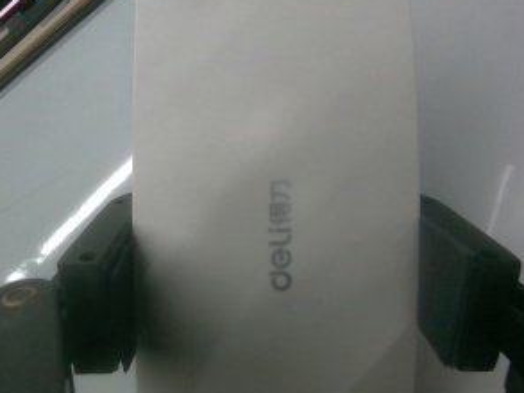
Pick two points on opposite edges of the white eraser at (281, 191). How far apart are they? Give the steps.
Actual size: about 6.3 cm
Opposite edges: (135, 191), (417, 191)
Size in pixels = 417 - 135 = 282 px
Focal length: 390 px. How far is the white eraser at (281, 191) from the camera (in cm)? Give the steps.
Distance = focal length * actual size / size in pixels = 390 * 6.3 / 282 = 8.7 cm
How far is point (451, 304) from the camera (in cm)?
7.4
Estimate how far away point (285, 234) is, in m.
0.085
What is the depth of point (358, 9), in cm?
9.0
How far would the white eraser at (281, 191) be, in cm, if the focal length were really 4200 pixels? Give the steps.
Distance = focal length * actual size / size in pixels = 4200 * 6.3 / 282 = 93.8 cm
